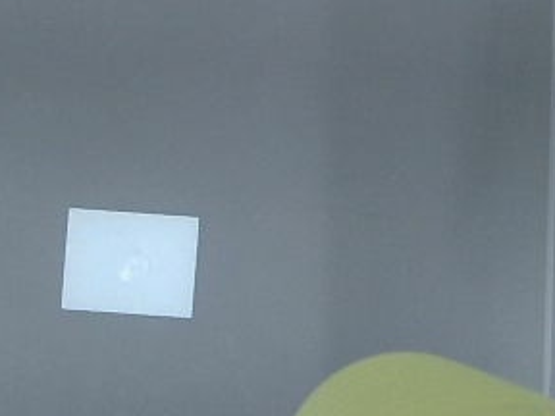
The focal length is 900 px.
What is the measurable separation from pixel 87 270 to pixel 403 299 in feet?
0.359

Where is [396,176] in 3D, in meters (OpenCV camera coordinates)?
(0.041, -0.011, 0.313)

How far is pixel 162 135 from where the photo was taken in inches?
12.07

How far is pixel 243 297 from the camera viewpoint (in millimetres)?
314

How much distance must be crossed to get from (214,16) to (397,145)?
3.05 inches

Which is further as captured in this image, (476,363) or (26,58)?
(476,363)

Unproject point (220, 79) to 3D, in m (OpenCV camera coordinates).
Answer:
(-0.020, -0.044, 0.306)

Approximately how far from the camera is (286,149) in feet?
1.016

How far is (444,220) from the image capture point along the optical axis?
12.43 inches

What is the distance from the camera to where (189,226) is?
0.310m

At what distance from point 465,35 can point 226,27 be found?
0.083m

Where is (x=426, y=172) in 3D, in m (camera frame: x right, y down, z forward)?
(0.051, -0.013, 0.314)

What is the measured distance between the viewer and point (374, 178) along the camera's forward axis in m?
0.313

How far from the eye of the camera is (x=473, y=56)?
0.311m

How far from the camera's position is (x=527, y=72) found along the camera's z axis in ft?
1.025

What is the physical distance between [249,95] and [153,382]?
4.11 inches

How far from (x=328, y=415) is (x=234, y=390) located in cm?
11.8

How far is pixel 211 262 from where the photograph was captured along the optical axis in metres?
0.312

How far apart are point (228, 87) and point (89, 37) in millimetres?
51
